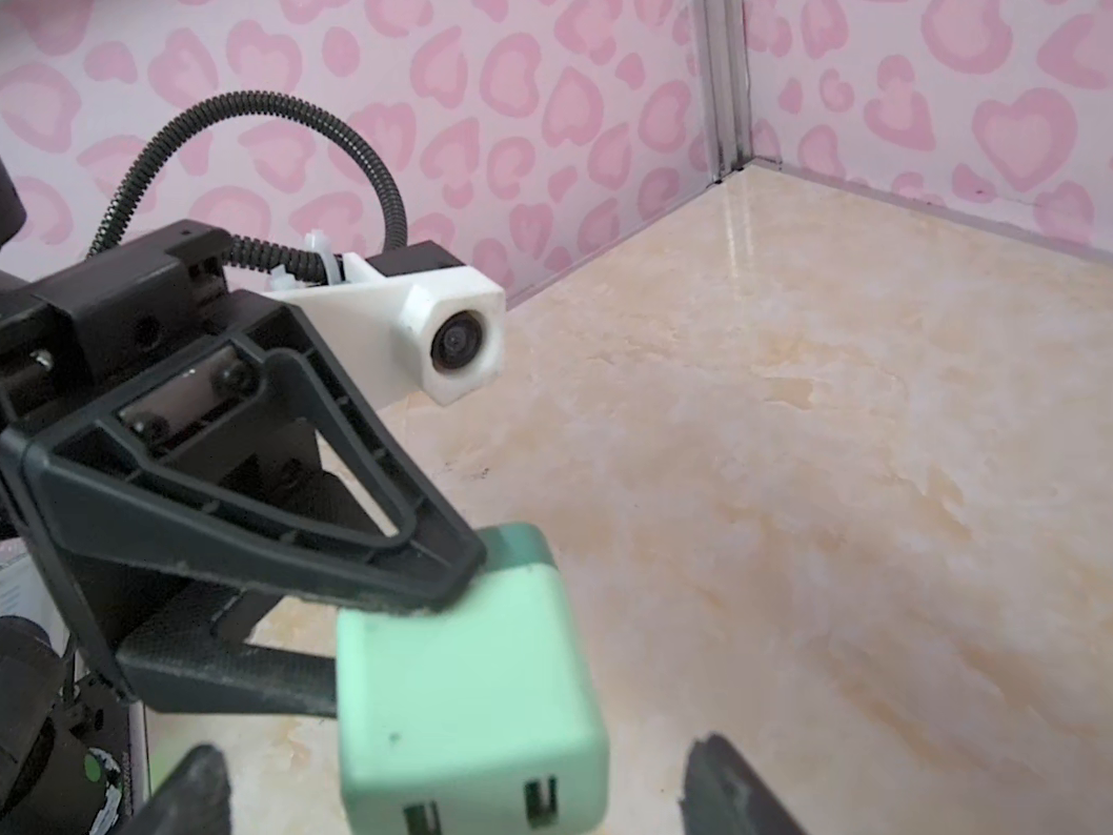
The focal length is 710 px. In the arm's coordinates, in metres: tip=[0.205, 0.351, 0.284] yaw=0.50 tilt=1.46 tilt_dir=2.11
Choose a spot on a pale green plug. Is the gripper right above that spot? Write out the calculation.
Pale green plug: at (474, 751)
Where the gripper would land: (457, 807)
Gap right in the image ≈ 0.003 m
Gap up in the image ≈ 0.005 m
Image right, in the arm's axes = (cos(yaw), sin(yaw)) = (cos(0.50), sin(0.50)) = (0.878, 0.479)
Image up, in the arm's axes = (-sin(yaw), cos(yaw)) = (-0.479, 0.878)
Move = gap right × image right + gap up × image up = 0.003 × (0.878, 0.479) + 0.005 × (-0.479, 0.878) = (0.000, 0.006) m
Goal = tip + move = (0.205, 0.351) + (0.000, 0.006) = (0.205, 0.357) m
Distance to move = √(0.000² + 0.006²) = 0.006 m
Lined up (within 0.02 m)? 0.006 < 0.02, so yes
